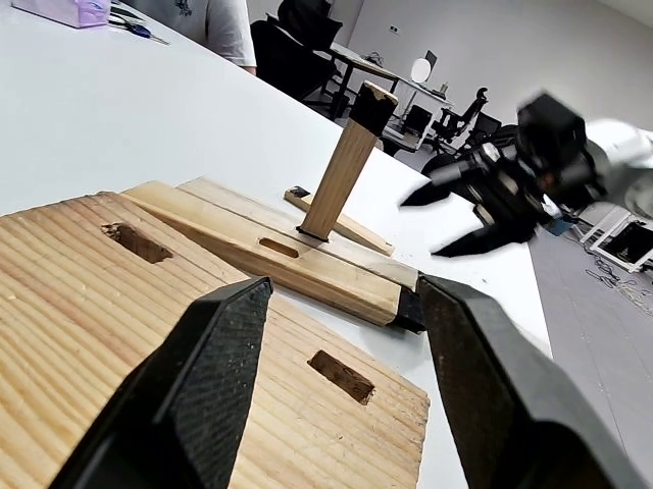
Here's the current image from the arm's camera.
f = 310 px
Need the farther of the spot at x=407, y=322 and the spot at x=379, y=470 from the camera.
Answer:
spot at x=407, y=322
Need the farther of the spot at x=498, y=222 and the spot at x=31, y=343 from the camera.
Answer:
spot at x=498, y=222
Please estimate how far the spot at x=407, y=322 lies from the spot at x=379, y=470. Answer in centimetres. Leave out the unit.
Answer:
12
Between the spot at x=31, y=343 and the spot at x=498, y=222, what's the distance (centimetres)? Leave out the unit.
Answer:
29
